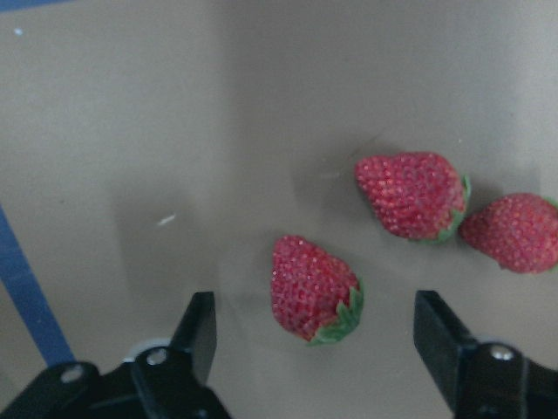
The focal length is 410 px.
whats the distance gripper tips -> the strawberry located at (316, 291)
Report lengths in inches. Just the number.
1.1
